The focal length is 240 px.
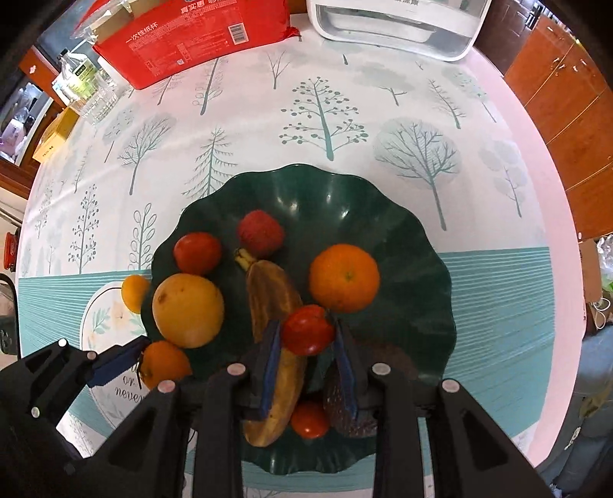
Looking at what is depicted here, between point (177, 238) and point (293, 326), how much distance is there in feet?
0.399

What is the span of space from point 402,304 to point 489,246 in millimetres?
116

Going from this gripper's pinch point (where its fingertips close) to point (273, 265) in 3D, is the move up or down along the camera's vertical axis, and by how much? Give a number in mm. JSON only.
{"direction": "up", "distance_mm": 35}

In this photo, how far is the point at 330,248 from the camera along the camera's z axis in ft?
0.488

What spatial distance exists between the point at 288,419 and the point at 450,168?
0.260m

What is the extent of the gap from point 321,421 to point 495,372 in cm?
17.6

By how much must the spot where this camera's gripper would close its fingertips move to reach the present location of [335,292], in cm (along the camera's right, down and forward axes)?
(1.6, -1.9, 1.1)

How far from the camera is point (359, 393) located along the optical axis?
0.069 m

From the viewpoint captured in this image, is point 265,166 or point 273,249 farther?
point 265,166

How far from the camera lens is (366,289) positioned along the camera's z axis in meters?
0.139

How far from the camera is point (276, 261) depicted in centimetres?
17.4

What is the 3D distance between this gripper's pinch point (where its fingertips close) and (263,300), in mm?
33

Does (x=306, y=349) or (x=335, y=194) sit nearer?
(x=306, y=349)

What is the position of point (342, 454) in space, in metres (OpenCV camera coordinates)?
(0.027, 0.146, 0.134)

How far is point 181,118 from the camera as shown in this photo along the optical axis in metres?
0.219

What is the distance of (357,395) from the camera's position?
68 millimetres

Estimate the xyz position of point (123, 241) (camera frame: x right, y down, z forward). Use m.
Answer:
(-0.201, -0.024, 0.197)

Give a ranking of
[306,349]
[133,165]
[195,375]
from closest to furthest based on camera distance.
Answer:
[306,349] < [195,375] < [133,165]

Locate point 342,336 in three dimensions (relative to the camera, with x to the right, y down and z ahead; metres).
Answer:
(0.016, 0.033, 0.100)

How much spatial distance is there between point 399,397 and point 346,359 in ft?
0.091

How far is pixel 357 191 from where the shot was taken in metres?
0.164

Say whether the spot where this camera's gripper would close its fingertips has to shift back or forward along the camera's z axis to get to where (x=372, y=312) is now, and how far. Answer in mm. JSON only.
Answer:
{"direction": "forward", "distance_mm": 34}

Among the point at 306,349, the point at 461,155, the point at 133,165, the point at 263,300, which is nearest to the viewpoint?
the point at 306,349

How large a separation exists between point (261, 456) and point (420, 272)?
19.1 cm

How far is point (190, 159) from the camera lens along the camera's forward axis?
0.206m

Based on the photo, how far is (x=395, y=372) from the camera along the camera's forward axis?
0.074 meters
